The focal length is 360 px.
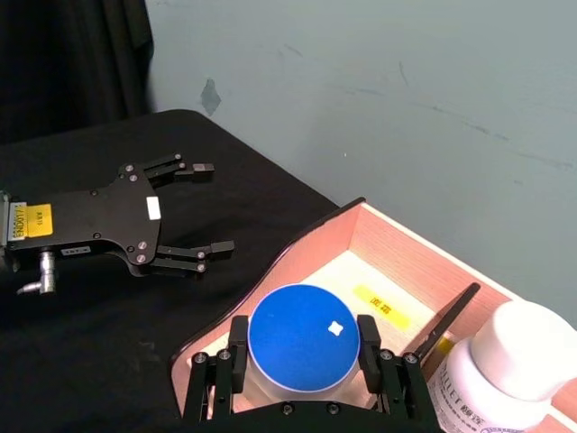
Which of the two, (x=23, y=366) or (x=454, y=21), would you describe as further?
(x=454, y=21)

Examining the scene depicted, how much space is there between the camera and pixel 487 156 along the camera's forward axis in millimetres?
352

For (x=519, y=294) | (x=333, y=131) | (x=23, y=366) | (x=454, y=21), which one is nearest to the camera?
(x=23, y=366)

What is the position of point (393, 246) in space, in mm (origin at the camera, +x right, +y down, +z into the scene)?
(87, 24, 289)

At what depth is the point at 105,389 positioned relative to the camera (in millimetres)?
293

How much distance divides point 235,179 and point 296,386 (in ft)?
1.461

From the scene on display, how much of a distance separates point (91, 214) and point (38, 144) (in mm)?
451

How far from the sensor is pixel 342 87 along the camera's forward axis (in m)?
0.450

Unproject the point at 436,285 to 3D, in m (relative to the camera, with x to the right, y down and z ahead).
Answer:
(0.115, 0.053, 0.271)

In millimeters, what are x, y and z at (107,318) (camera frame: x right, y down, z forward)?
(-175, 100, 345)

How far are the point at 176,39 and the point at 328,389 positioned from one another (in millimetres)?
743

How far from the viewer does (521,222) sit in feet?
1.153

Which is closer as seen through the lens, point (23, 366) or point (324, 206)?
point (23, 366)

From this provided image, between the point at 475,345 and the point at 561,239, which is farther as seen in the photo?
the point at 561,239

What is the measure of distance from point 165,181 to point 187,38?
1.594ft

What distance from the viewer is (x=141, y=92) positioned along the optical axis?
843mm

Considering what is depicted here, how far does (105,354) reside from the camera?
1.040 feet

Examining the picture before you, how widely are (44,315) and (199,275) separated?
0.194m

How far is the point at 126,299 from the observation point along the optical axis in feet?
1.192

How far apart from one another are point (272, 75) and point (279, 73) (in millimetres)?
15

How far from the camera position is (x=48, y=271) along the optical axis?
0.761 ft

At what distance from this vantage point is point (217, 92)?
663 mm

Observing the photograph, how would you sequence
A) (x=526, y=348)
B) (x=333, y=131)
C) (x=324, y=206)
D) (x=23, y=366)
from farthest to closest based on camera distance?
(x=324, y=206)
(x=333, y=131)
(x=23, y=366)
(x=526, y=348)
